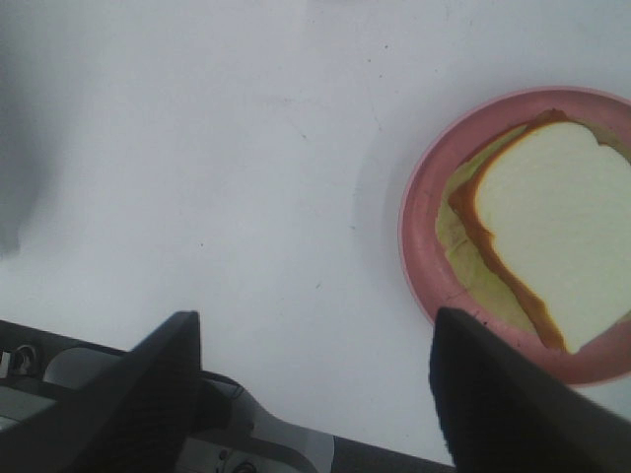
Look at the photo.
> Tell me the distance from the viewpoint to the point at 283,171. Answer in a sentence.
The point at 283,171 is at a depth of 39.7 cm.
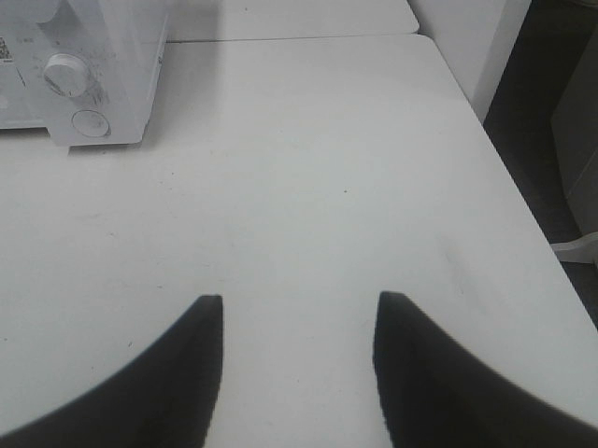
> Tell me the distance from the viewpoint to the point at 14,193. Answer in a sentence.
The point at 14,193 is at a depth of 48.2 cm.
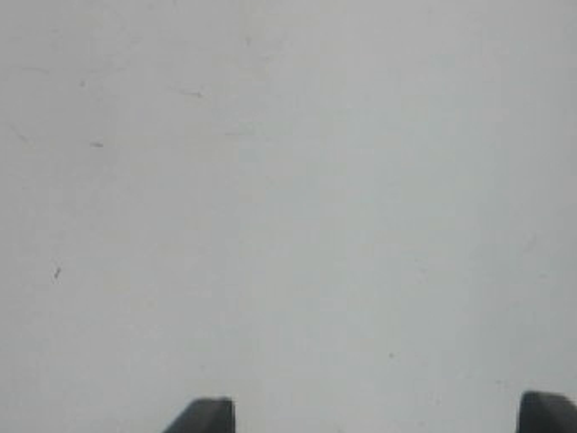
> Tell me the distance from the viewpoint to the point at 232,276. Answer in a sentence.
The point at 232,276 is at a depth of 34.6 cm.
